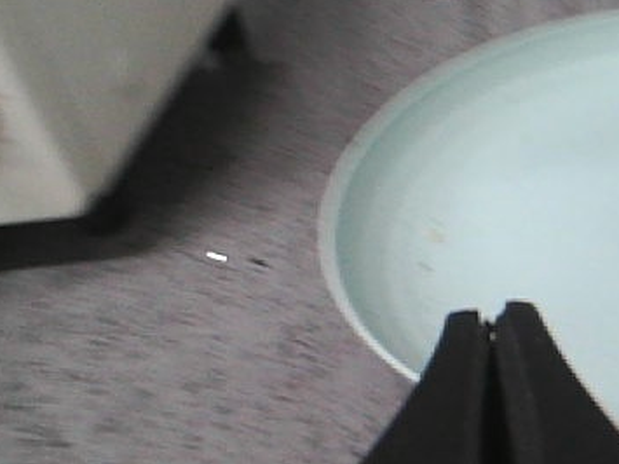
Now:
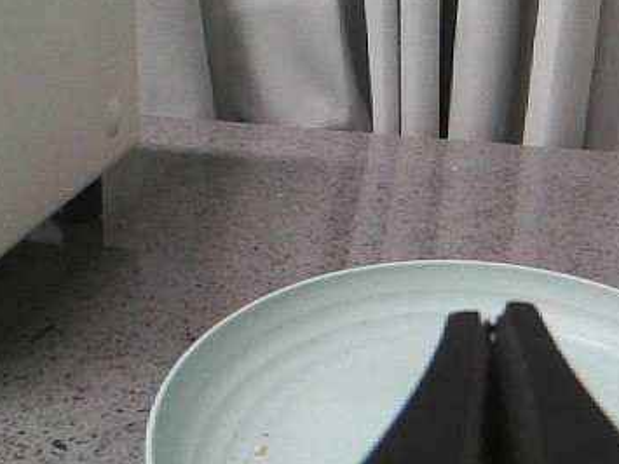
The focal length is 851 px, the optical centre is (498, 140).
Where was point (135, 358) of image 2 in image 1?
[304, 169]
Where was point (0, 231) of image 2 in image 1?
[152, 79]
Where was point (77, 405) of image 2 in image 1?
[264, 222]
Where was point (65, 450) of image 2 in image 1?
[264, 266]
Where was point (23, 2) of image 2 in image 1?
out of view
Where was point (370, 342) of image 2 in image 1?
[517, 116]
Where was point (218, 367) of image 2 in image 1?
[377, 170]
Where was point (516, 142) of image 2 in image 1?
out of view
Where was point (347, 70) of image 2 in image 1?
out of view
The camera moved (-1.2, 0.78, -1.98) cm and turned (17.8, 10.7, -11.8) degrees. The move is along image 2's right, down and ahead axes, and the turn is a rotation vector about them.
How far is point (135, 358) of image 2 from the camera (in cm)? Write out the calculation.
In image 1: (304, 169)
Lens distortion: small
Corrected for the turn = (304, 169) rotated by (-17.8, -10.7, 11.8) degrees = (79, 391)
Shift in x = 79 - 135 = -56 px
Pixels from centre = 79 - 498 = -419 px
Depth = (focal length × move right - pixels from centre × move ahead) / shift = (851 × (-1.2) - (-419) × (-1.98)) / (-56) = (-1021.2 - 829.62) / (-56) = -1850.82 / (-56) = 33.1 cm
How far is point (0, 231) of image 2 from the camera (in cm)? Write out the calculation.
In image 1: (152, 79)
Lens distortion: too large to triangulate
Depth by eye ≈ 31.5 cm
